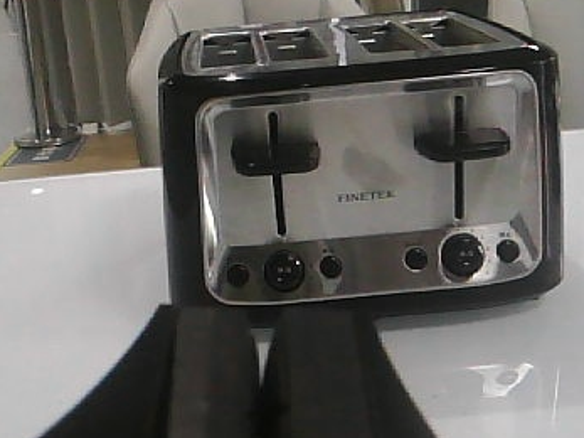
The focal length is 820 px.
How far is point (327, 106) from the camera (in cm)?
50.1
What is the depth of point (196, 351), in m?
0.106
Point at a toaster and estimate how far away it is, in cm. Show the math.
Location: (367, 159)
Edges: (164, 175), (557, 155)
Size in the image = √((557 - 164)² + (175 - 155)²) = 394 px
Real size ≈ 24.6 cm
Distance = focal length × real size / size in the image = 820 × 24.6 / 394 = 51.2 cm
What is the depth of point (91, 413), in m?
0.089
